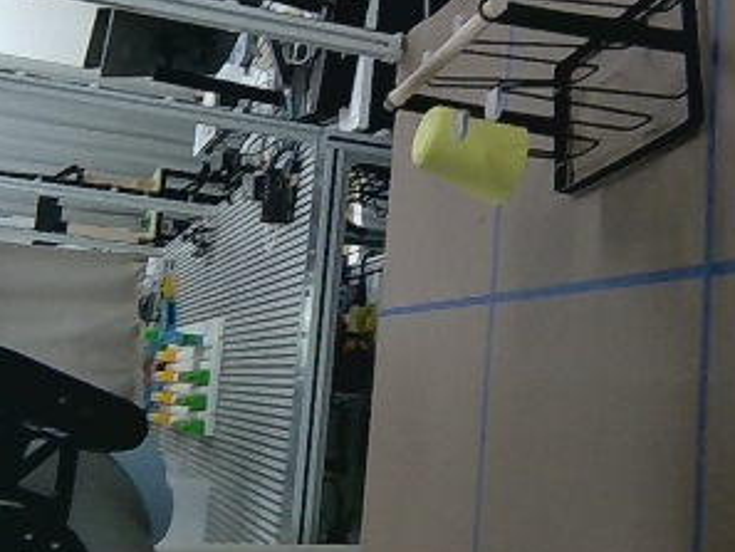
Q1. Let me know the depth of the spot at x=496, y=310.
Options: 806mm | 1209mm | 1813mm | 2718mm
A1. 1209mm

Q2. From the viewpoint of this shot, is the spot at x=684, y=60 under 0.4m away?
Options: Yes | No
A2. No

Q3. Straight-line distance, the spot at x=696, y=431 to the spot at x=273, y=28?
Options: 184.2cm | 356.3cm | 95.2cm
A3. 95.2cm

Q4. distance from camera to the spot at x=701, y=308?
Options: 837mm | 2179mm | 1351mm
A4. 837mm

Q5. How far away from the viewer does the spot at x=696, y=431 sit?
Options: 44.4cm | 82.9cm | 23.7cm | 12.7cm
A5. 82.9cm

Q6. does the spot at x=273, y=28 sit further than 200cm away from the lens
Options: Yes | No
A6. No

